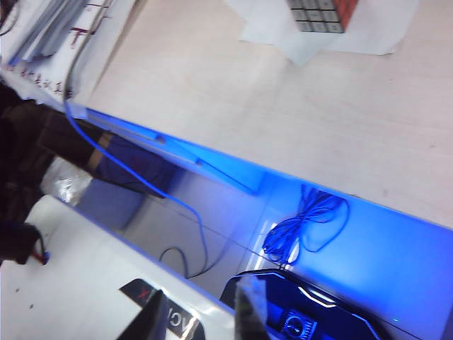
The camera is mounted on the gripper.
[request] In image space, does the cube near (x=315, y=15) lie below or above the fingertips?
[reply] above
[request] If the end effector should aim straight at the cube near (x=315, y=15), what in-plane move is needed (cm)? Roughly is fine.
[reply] right by 10 / up by 4
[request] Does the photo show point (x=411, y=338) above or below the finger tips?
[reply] below
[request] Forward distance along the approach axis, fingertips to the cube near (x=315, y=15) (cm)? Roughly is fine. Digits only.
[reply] 34
